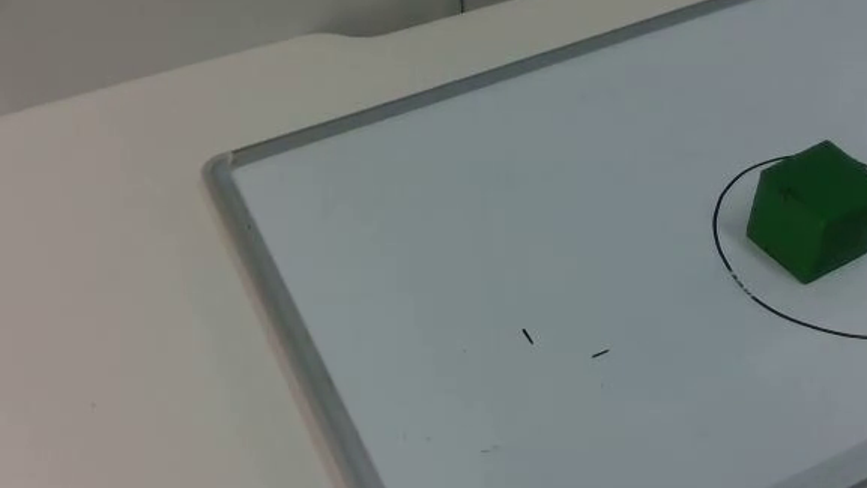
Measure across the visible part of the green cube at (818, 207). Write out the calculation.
Physical size ~ 6.8 cm
Opposite edges: (776, 261), (856, 159)
Size in the image = sqrt((856 - 776)**2 + (261 - 159)**2) = 130 px
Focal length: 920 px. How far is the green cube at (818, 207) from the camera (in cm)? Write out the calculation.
Distance = focal length * physical size / size in the image = 920 * 6.8 / 130 = 48.1 cm
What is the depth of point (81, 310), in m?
0.534
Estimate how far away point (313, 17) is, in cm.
72.4
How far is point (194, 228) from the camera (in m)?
0.577
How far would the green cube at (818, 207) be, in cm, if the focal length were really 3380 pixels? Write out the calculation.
Distance = focal length * physical size / size in the image = 3380 * 6.8 / 130 = 176.8 cm
